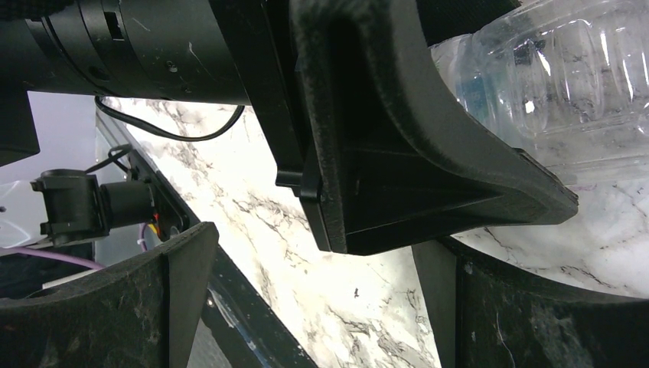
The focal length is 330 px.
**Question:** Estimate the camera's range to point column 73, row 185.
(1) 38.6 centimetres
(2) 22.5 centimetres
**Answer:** 1

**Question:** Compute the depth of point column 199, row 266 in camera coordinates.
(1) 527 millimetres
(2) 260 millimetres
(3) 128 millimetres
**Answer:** 3

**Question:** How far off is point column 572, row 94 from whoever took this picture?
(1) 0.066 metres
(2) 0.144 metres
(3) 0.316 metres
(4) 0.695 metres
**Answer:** 2

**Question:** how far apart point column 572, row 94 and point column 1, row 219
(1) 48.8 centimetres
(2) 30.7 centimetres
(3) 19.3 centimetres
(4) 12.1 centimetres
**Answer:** 1

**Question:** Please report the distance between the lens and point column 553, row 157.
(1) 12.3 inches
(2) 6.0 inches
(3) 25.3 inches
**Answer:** 2

